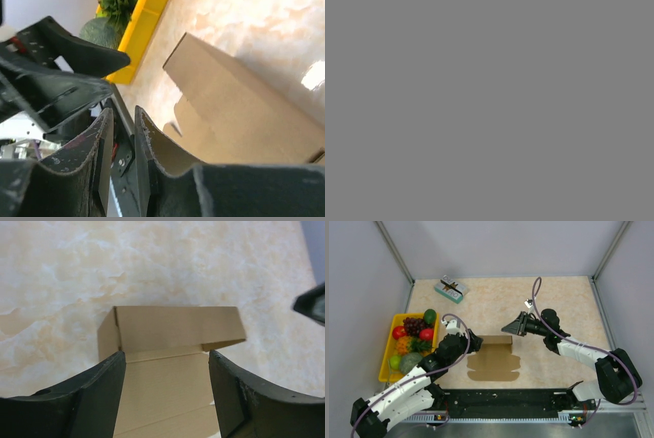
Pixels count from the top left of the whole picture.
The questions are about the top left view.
Looking down the gripper's axis, the fingertips are behind the box at 232,102 by 35 millimeters.
The left/right gap between the gripper fingers and the box at 232,102 measures 88 millimeters right.
